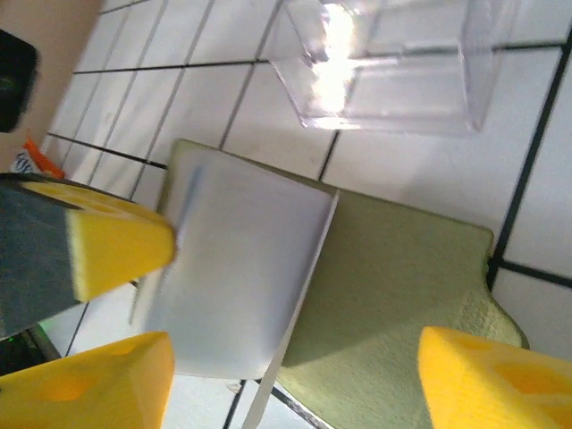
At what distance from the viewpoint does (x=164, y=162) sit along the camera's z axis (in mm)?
315

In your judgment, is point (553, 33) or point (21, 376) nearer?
point (21, 376)

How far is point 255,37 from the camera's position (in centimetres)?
28.5

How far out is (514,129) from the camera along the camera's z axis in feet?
0.506

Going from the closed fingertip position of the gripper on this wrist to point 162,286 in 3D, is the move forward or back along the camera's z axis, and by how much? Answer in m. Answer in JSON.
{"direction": "forward", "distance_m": 0.054}

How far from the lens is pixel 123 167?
0.356m

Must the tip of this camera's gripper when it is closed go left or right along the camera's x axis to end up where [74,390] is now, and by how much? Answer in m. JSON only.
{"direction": "left", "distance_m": 0.044}

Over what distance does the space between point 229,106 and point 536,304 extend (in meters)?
0.237

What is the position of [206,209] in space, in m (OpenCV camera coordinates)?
(-0.032, -0.004, 0.144)

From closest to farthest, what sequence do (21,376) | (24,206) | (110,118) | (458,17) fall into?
(21,376) → (24,206) → (458,17) → (110,118)

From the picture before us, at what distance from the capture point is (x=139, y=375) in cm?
7.6

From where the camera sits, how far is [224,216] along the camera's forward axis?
0.480 feet

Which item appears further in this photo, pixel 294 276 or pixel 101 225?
pixel 294 276

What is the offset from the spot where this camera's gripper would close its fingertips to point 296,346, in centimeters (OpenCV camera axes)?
(0.3, 3.3, 9.2)

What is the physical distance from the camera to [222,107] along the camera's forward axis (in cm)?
28.5

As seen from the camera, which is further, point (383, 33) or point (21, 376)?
point (383, 33)

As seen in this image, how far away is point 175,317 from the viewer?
0.149m

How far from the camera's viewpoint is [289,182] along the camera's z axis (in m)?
0.158

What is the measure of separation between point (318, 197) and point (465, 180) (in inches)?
2.65

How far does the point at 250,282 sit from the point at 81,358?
0.289 ft

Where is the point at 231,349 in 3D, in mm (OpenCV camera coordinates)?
(-25, 62, 165)

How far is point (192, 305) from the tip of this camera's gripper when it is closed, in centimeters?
7.1

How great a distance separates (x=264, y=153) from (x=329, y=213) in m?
0.084

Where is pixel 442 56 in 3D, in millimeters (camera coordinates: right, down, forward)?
(82, -84, 182)

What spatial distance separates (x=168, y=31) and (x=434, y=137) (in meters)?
0.333

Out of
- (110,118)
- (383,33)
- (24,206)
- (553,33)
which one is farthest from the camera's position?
(110,118)

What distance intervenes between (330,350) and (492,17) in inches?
7.17
